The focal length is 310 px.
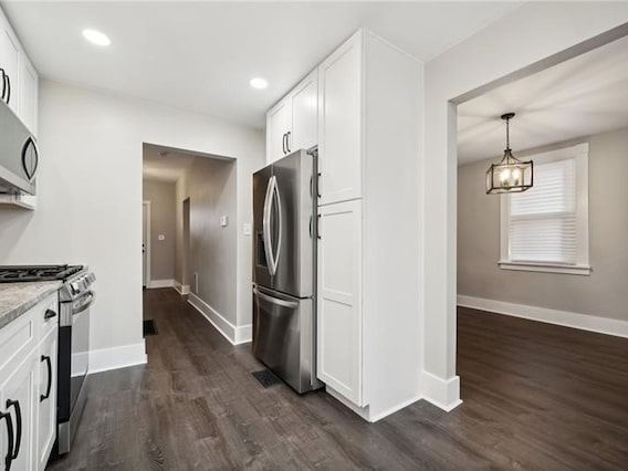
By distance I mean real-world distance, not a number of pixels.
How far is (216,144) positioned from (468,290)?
185 inches

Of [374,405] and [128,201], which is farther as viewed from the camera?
[128,201]

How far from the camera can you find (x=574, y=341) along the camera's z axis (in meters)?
3.56

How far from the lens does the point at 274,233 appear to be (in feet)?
8.36

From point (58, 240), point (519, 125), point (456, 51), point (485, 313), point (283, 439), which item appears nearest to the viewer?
point (283, 439)

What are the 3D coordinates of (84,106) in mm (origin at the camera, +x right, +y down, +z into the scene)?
(-2028, -1141, 2770)

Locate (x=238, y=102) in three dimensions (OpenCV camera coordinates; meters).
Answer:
(-0.74, -1.30, 3.04)

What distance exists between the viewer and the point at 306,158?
7.63ft

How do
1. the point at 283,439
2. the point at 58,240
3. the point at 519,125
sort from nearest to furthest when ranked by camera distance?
the point at 283,439 → the point at 58,240 → the point at 519,125

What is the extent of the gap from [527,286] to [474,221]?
1292 mm

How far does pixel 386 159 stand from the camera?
2.12 meters

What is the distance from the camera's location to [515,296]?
472 centimetres

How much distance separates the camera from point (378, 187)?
2.06 meters

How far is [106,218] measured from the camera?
9.37 feet

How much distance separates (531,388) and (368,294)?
163 cm

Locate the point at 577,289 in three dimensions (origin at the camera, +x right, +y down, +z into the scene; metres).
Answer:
(3.49, 0.71, 4.07)

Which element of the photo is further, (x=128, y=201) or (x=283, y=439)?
(x=128, y=201)

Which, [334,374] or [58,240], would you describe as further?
[58,240]

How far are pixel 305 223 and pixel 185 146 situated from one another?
1.76 m

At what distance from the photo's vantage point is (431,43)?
84.2 inches

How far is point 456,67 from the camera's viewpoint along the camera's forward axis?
2.15 metres

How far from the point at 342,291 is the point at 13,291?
5.55ft

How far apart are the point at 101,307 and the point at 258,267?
4.79 feet
